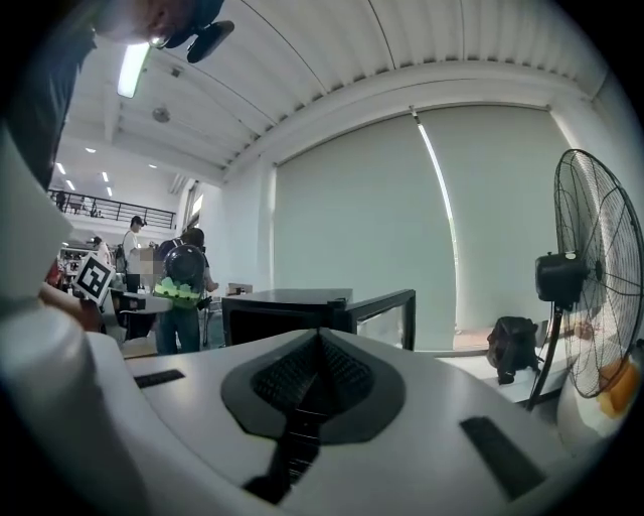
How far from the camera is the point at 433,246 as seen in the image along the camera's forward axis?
1002mm

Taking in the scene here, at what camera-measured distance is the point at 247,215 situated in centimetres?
189.4

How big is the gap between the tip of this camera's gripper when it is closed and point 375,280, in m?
1.208

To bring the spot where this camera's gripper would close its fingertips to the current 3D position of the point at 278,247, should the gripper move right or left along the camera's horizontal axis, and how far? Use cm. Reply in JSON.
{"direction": "left", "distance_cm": 53.5}

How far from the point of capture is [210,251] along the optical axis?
2471 millimetres

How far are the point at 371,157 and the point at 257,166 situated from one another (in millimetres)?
1563

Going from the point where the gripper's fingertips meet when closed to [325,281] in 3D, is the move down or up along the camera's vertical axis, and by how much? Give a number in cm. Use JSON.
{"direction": "down", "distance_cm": 19.3}

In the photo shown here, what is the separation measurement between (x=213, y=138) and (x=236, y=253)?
172.4cm

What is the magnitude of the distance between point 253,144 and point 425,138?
2171 mm

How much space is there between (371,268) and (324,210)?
0.739m

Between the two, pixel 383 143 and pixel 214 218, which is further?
pixel 214 218

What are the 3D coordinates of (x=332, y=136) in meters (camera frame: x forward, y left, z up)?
(1.439, -0.108, 1.332)

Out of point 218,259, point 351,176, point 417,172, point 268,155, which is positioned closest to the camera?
point 417,172

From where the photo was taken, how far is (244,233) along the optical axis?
6.244 feet

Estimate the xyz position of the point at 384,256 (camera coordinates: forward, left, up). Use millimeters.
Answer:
(1191, -506, -2)

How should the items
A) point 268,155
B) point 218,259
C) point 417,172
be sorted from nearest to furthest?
point 417,172
point 268,155
point 218,259

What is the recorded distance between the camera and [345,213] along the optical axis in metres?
1.380

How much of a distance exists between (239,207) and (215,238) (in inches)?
35.44

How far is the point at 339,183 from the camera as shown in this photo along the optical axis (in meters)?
1.423

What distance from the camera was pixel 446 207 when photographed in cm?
95.3

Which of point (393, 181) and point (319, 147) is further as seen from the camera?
point (319, 147)

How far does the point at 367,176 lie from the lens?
4.203 feet

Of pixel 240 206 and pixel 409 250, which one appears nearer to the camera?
pixel 409 250

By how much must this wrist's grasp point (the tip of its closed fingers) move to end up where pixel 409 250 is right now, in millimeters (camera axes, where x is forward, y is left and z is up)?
(988, -679, 98)

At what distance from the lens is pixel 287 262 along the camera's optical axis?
1.716 m

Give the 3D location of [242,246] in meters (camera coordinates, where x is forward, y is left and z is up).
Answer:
(1.917, 1.094, 0.133)

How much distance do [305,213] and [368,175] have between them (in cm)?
75.2
